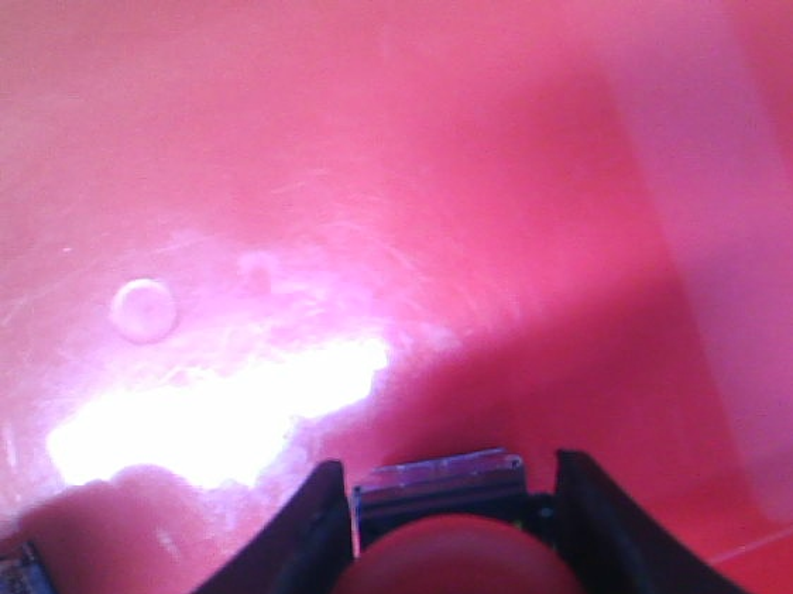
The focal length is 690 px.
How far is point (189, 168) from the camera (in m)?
0.167
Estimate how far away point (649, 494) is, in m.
0.167
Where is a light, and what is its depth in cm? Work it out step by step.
Location: (215, 429)
Endpoints: (57, 465), (364, 397)
Span in the image = sqrt((364 - 57)^2 + (465 - 397)^2) = 314 px
Real span: about 7.8 cm
Distance from the camera = focal length * real span / span in the image = 690 * 7.8 / 314 = 17.1 cm
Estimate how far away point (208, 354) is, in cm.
16.9
